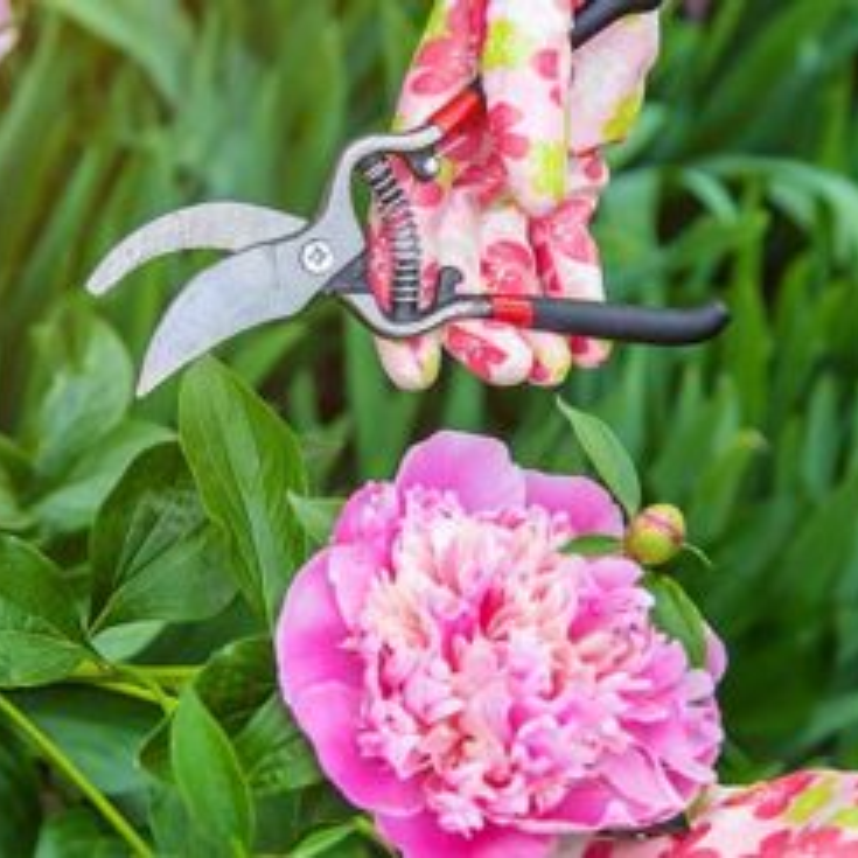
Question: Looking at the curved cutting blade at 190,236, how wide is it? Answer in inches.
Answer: approximately 0.5 inches

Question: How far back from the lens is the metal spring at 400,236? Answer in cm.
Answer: approximately 141.6 centimetres

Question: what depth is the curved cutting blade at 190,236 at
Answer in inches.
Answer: approximately 55.3 inches

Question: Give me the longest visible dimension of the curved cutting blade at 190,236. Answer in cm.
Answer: approximately 6.6 centimetres

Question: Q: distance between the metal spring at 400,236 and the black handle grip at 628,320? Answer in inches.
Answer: approximately 3.0 inches

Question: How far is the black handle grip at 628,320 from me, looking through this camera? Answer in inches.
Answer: approximately 56.3 inches

